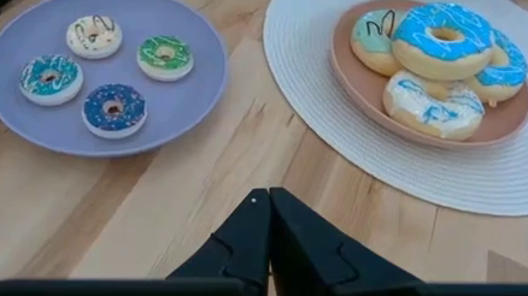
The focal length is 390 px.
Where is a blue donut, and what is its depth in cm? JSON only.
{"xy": [118, 94], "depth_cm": 30.2}
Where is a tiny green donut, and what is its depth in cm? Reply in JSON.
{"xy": [164, 52], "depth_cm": 33.6}
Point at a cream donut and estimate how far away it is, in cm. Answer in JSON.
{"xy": [438, 107], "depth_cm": 30.8}
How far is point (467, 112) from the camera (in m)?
0.31
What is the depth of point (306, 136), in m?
0.33
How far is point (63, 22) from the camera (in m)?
0.35
